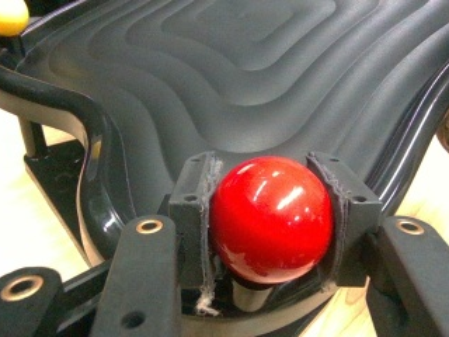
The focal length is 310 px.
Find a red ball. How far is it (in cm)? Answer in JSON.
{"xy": [271, 209], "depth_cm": 7.4}
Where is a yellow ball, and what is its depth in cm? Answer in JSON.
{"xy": [2, 14], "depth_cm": 18.8}
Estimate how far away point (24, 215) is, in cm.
24.0
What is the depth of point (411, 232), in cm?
6.9
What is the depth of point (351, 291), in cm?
22.9
